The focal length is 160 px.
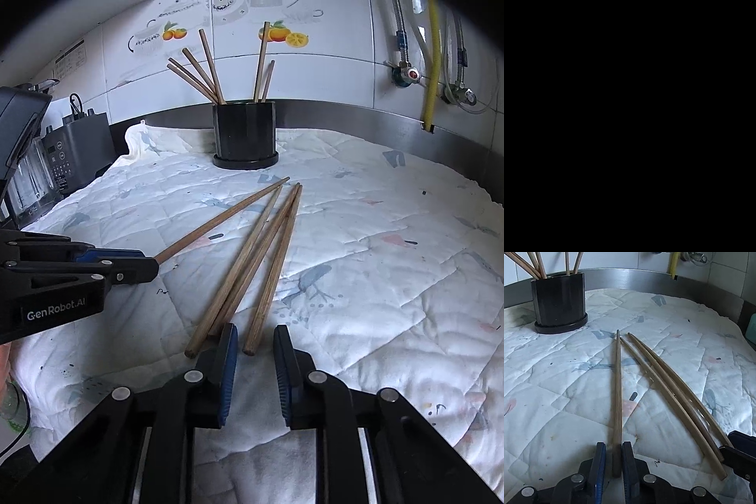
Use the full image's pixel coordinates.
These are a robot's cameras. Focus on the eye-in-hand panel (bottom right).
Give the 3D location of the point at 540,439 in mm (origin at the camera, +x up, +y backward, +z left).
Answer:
(-50, -117, 76)

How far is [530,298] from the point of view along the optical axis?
308 mm

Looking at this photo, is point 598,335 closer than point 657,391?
No

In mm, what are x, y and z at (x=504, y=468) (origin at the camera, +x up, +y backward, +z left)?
(-70, -89, 103)

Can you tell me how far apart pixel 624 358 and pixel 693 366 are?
0.098 m

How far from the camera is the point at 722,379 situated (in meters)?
0.208

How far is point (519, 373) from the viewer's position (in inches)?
7.17

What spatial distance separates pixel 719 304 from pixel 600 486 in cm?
66.6

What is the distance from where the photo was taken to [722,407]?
16.6 centimetres

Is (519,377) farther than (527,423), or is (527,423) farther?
(519,377)

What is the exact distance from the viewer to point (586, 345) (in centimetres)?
24.3

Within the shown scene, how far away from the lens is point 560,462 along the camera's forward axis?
104mm

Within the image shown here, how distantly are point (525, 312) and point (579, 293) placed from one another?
163 mm

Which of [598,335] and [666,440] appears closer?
[666,440]

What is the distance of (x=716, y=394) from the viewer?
7.17 inches

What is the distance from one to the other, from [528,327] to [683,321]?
0.359m

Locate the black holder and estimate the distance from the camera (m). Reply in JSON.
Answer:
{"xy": [559, 299], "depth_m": 0.243}

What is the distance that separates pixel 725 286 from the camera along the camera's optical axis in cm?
47.0
